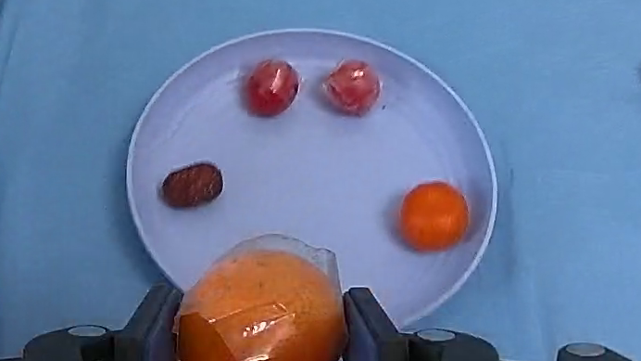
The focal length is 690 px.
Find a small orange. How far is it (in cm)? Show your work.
Pixel: (433, 214)
Opposite edges: (398, 221), (469, 212)
Span in pixels = sqrt((469 - 398)^2 + (221 - 212)^2) = 72 px
True span ≈ 3.9 cm
Depth = focal length * true span / span in pixels = 690 * 3.9 / 72 = 37.4 cm
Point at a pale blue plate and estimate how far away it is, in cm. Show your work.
Pixel: (313, 109)
Opposite edges: (130, 140), (498, 199)
Span in pixels = sqrt((498 - 130)^2 + (199 - 140)^2) = 373 px
True span ≈ 20.4 cm
Depth = focal length * true span / span in pixels = 690 * 20.4 / 373 = 37.7 cm
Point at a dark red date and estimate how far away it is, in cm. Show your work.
Pixel: (193, 183)
Opposite edges: (160, 197), (221, 177)
Span in pixels = sqrt((221 - 160)^2 + (197 - 177)^2) = 64 px
True span ≈ 3.5 cm
Depth = focal length * true span / span in pixels = 690 * 3.5 / 64 = 37.7 cm
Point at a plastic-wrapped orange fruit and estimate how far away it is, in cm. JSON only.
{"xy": [257, 336], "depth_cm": 12.3}
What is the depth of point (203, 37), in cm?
45.3
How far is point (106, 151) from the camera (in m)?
0.393
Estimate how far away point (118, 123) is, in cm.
40.5
